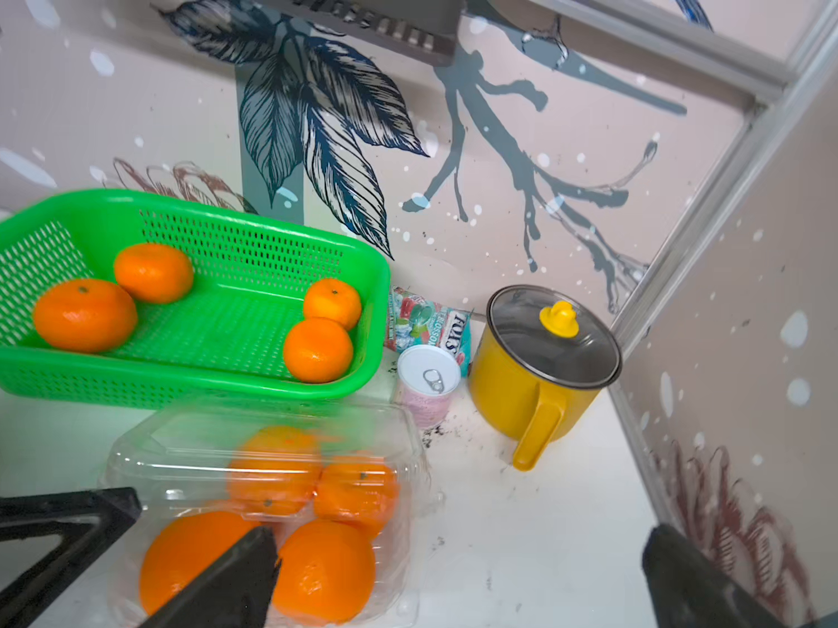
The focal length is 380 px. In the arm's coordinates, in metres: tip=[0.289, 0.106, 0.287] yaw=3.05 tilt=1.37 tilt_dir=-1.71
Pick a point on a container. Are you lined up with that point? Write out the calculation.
Container: pixel (547, 358)
Going straight down, the gripper lands: below the picture
Error right in the picture: about 0.133 m
Error up in the picture: about 0.262 m
Picture right, in the arm's axes = (cos(yaw), sin(yaw)) = (cos(3.05), sin(3.05)) = (-0.996, 0.091)
Picture up, in the arm's axes = (-sin(yaw), cos(yaw)) = (-0.091, -0.996)
Move = error right * picture right + error up * picture up = 0.133 * (-0.996, 0.091) + 0.262 * (-0.091, -0.996) = (-0.156, -0.249) m
New position = tip + move = (0.289, 0.106) + (-0.156, -0.249) = (0.133, -0.143) m
Distance to move = sqrt((-0.156)^2 + (-0.249)^2) = 0.294 m
Lined up (within 0.02 m)? 0.294 >= 0.02, so no
